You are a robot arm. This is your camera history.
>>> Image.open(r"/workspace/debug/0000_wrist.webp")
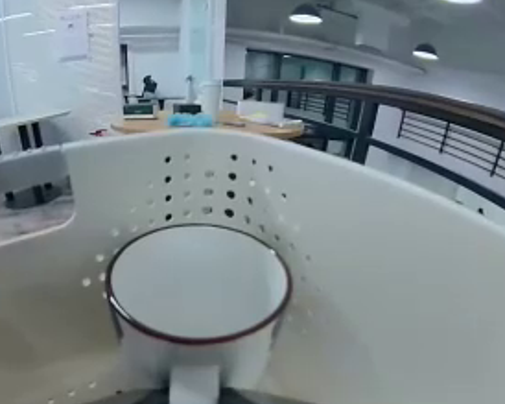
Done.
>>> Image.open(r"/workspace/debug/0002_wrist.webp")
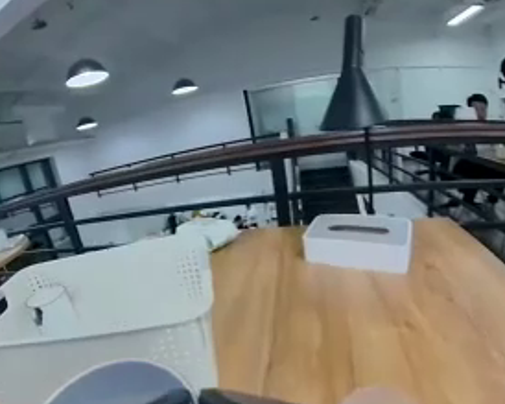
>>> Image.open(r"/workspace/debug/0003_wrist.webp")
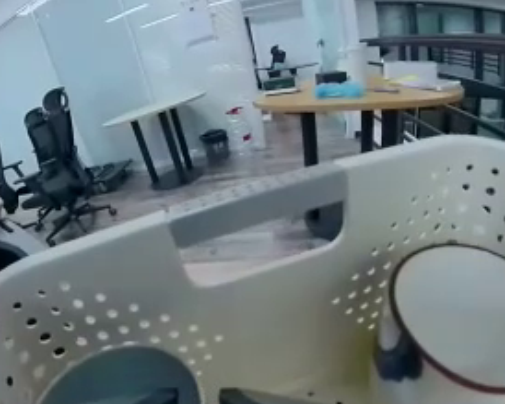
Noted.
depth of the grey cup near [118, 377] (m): 0.1
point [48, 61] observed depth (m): 2.5
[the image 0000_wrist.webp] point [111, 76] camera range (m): 2.4
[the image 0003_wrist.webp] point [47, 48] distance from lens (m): 2.5
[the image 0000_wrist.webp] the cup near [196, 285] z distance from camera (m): 0.1
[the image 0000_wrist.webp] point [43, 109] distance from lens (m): 2.2
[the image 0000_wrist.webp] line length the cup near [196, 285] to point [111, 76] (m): 3.0
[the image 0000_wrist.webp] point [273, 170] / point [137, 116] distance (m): 1.3
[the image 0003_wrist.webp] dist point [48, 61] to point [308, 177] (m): 3.7
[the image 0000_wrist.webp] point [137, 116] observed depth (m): 1.3
